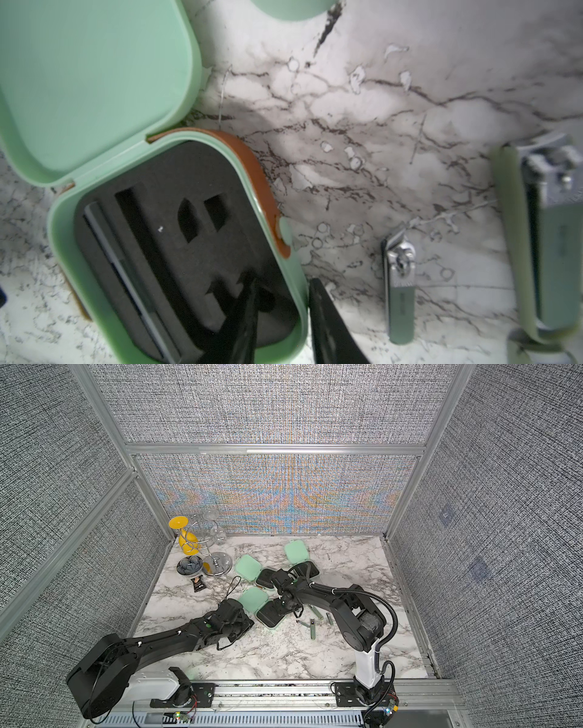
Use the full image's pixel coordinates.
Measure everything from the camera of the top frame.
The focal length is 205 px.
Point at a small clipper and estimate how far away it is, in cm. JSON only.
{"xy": [399, 284], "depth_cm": 8.8}
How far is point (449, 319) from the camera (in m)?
0.098
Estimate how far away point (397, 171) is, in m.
0.089
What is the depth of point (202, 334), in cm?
10.4
